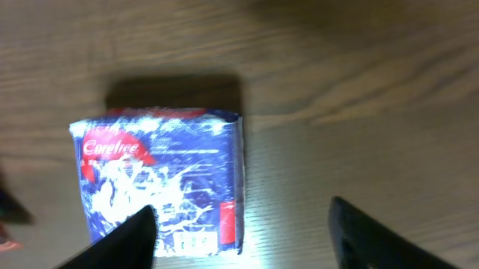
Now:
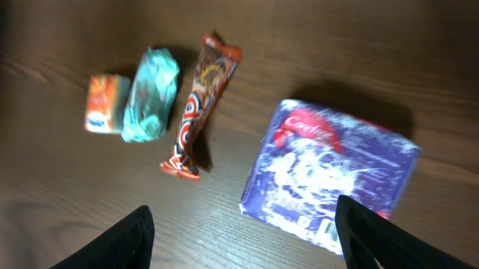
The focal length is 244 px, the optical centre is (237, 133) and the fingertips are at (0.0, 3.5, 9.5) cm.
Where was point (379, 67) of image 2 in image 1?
[144, 39]
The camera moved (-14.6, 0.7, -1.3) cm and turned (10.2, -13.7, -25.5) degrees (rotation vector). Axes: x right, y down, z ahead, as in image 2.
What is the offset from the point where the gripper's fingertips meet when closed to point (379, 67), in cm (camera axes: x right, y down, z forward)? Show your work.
In image 1: (144, 39)
Lens distortion: small
Corrected for the turn = (144, 39) rotated by (-10.2, 13.7, 25.5) degrees = (243, 72)
Shift in x = 243 - 379 = -136 px
Pixels from centre = 243 - 237 = 6 px
Depth = (focal length * move right - pixels from centre * move ahead) / shift = (244 * (-14.6) - 6 * (-1.3)) / (-136) = (-3562.4 - (-7.8)) / (-136) = -3554.6 / (-136) = 26.1 cm
Right of the camera ~ 15.4 cm
Down from the camera ~ -7.1 cm
Offset = (right, down, depth) - fingertips = (15.4, -7.1, 26.1) - (0.0, 3.5, 9.5) = (15.4, -10.6, 16.6) cm
Would the fingertips close on that exact spot? no
